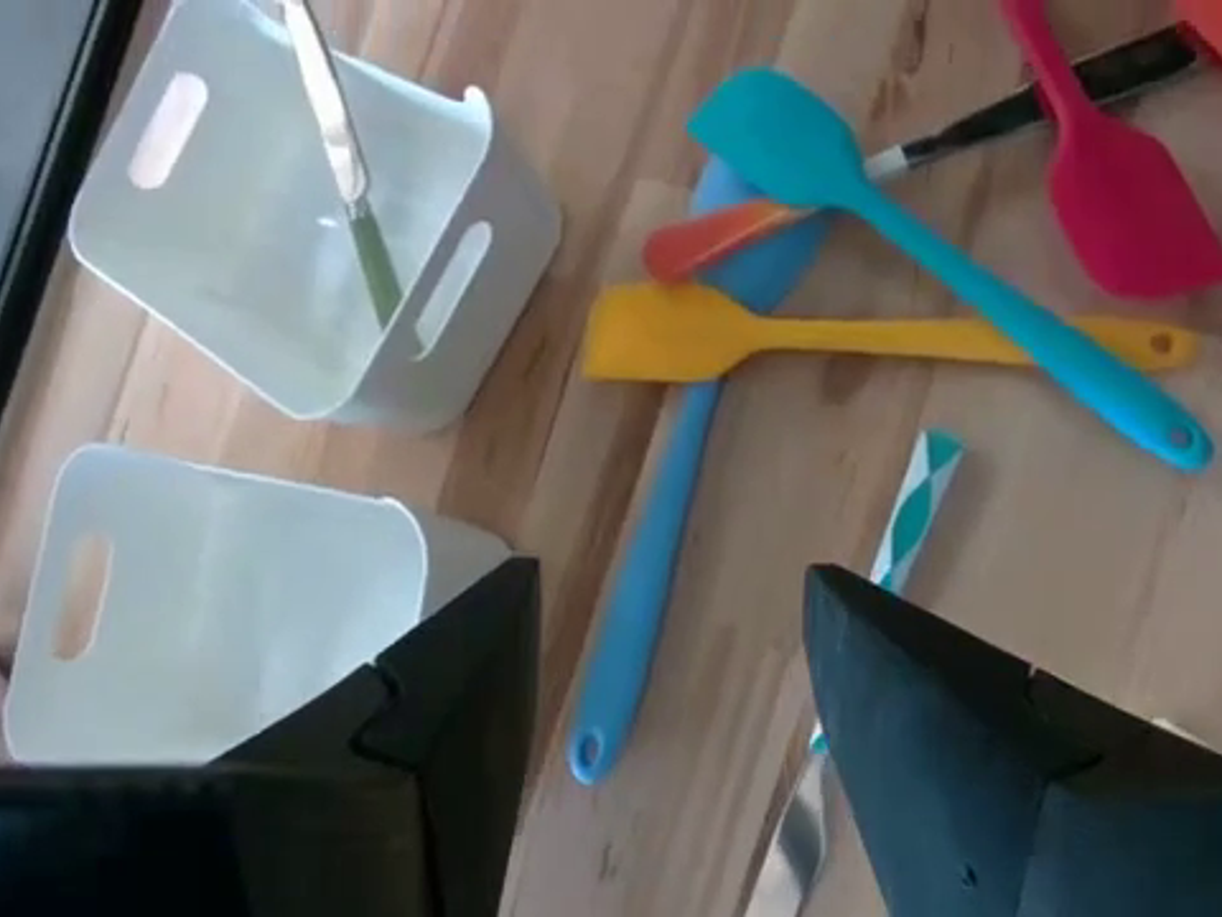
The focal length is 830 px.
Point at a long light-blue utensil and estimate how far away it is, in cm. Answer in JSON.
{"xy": [770, 128], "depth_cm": 30.2}
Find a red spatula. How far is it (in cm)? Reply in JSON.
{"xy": [1131, 215], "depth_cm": 26.1}
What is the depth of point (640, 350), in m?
0.322
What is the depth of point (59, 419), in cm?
47.9
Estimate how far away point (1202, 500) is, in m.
0.261
